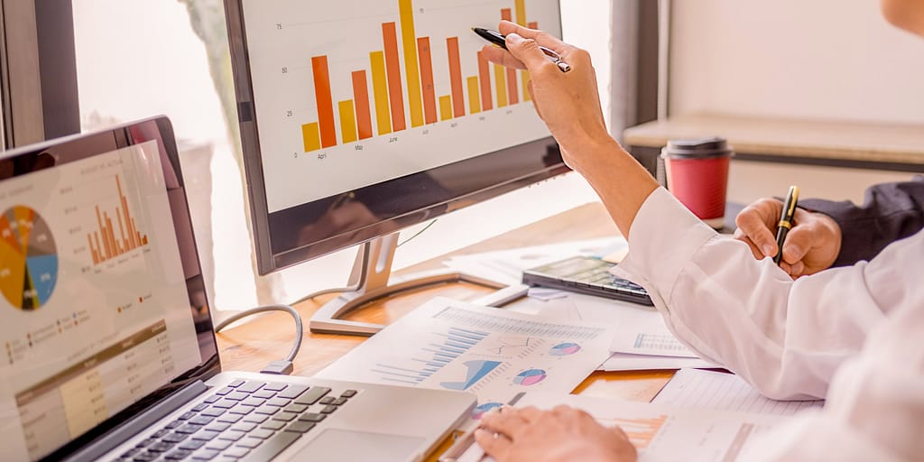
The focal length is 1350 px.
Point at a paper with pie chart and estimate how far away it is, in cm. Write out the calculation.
Location: (476, 353)
Opposite edges: (321, 373), (607, 350)
Apparent size = √((607 − 321)² + (373 − 350)²) = 287 px
Physical size ≈ 26.5 cm
Distance = focal length × physical size / apparent size = 1350 × 26.5 / 287 = 124.7 cm
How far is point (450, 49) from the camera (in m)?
1.37
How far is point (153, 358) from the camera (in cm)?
109.1
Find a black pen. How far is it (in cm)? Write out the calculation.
Location: (503, 44)
Opposite edges: (471, 29), (570, 66)
Apparent size = √((570 − 471)² + (66 − 29)²) = 106 px
Physical size ≈ 10.2 cm
Distance = focal length × physical size / apparent size = 1350 × 10.2 / 106 = 129.9 cm
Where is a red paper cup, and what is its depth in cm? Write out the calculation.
Location: (699, 176)
Opposite edges: (688, 140), (716, 228)
Apparent size = √((716 − 688)² + (228 − 140)²) = 92 px
Physical size ≈ 11.1 cm
Distance = focal length × physical size / apparent size = 1350 × 11.1 / 92 = 162.9 cm
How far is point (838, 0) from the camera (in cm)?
214.6
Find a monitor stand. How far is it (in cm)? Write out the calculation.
Location: (379, 289)
Opposite edges: (312, 316), (522, 289)
Apparent size = √((522 − 312)² + (316 − 289)²) = 212 px
Physical size ≈ 22.1 cm
Distance = focal length × physical size / apparent size = 1350 × 22.1 / 212 = 140.7 cm
